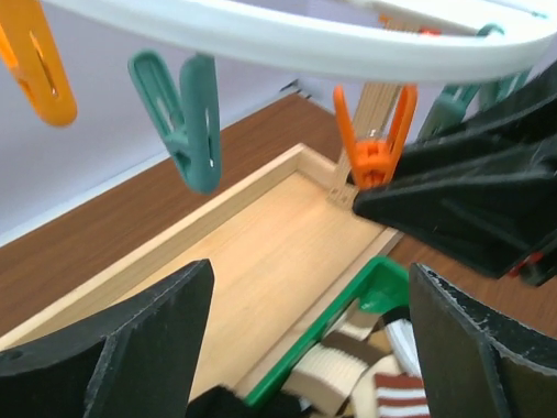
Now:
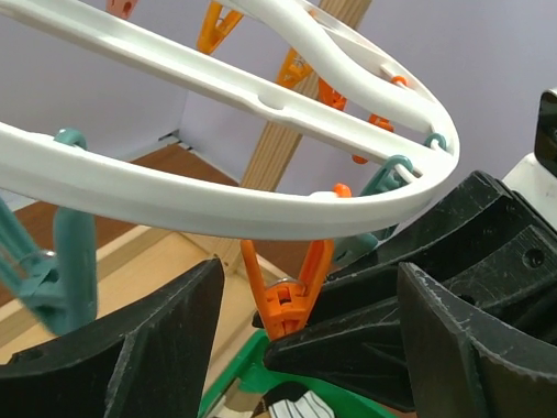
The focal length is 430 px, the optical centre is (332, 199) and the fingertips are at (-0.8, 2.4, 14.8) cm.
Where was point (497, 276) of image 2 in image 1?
out of view
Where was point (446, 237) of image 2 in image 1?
[543, 105]
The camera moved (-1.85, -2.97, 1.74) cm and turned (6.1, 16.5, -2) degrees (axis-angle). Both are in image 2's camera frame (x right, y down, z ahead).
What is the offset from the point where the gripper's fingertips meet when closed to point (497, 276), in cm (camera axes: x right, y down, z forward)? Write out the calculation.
In image 1: out of view, so can't triangulate
Depth ≈ 16.7 cm
Right of the camera = (x - centre x) × depth / focal length = (497 - 332) × 16.7 / 430 = 6.4 cm
Down from the camera = (y - centre y) × depth / focal length = (276 - 199) × 16.7 / 430 = 3.0 cm
From the fingertips = (right, down, depth) - fingertips = (6.4, 3.0, 16.7) - (-0.8, 2.4, 14.8) = (7.2, 0.6, 1.9) cm
Would the fingertips close on that exact spot? no
